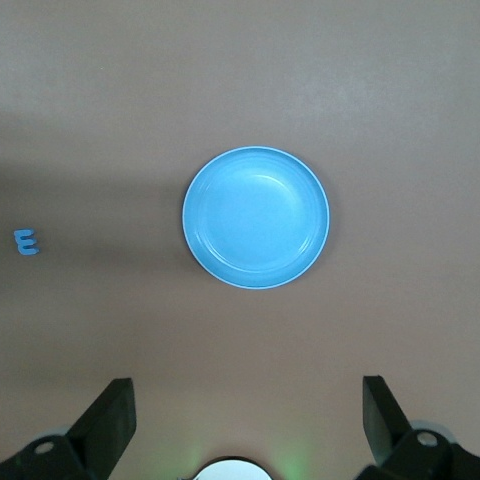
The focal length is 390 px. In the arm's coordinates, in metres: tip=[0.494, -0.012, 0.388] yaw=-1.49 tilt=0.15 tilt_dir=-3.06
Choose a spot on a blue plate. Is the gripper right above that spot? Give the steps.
Blue plate: at (256, 205)
Spot straight below the gripper: (264, 212)
Error right in the picture ≈ -0.010 m
Error up in the picture ≈ 0.010 m
Picture right, in the arm's axes = (cos(yaw), sin(yaw)) = (cos(-1.49), sin(-1.49)) = (0.081, -0.997)
Picture up, in the arm's axes = (-sin(yaw), cos(yaw)) = (0.997, 0.081)
Move = error right × picture right + error up × picture up = -0.010 × (0.081, -0.997) + 0.010 × (0.997, 0.081) = (0.009, 0.011) m
Goal = tip + move = (0.494, -0.012) + (0.009, 0.011) = (0.503, -0.001) m
Distance to move = √(0.009² + 0.011²) = 0.014 m
Lined up (within 0.02 m)? 0.014 < 0.02, so yes
